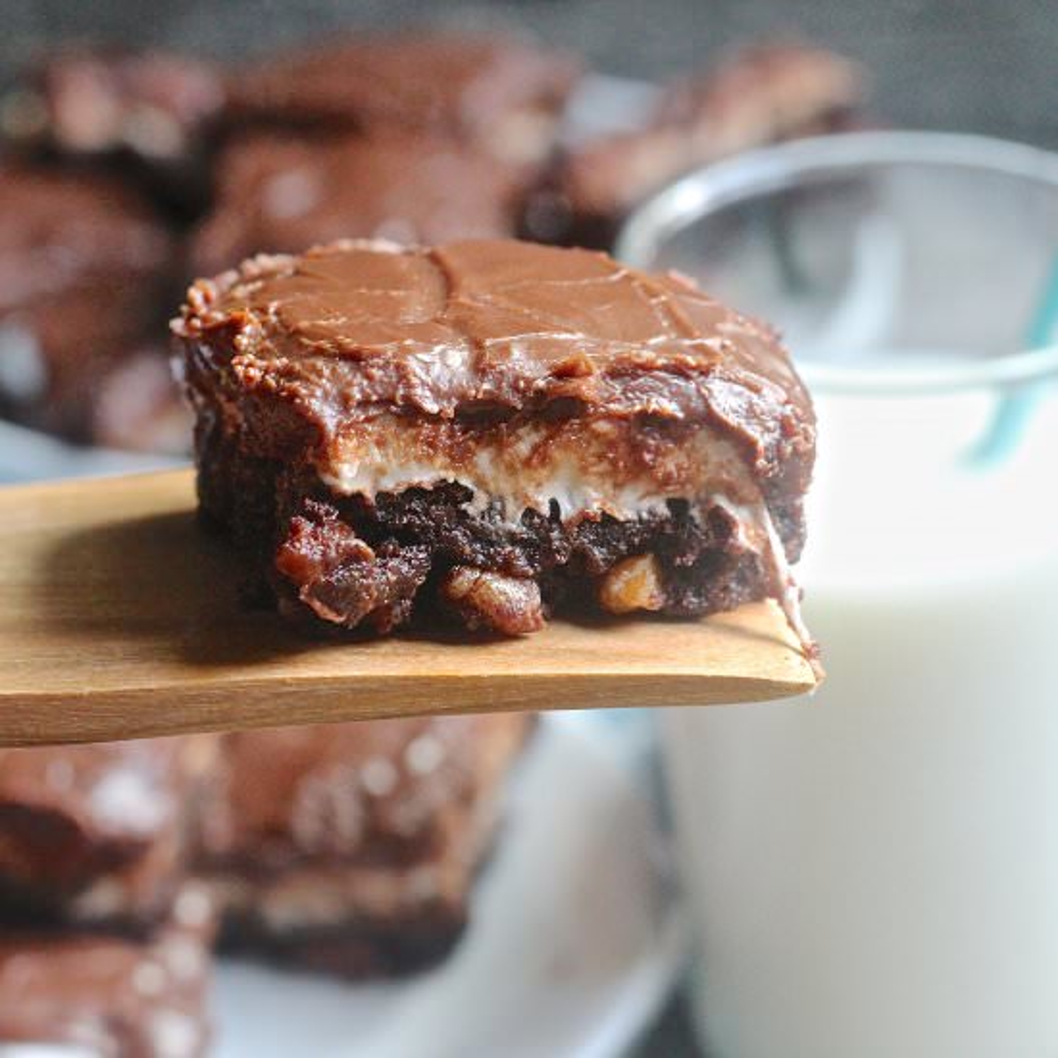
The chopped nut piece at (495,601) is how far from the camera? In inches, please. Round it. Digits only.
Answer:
8
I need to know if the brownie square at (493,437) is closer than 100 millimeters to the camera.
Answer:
no
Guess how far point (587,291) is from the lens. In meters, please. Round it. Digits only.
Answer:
0.22
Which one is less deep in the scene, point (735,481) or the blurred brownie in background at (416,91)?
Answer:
point (735,481)
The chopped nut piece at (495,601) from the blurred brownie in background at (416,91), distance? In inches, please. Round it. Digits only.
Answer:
11
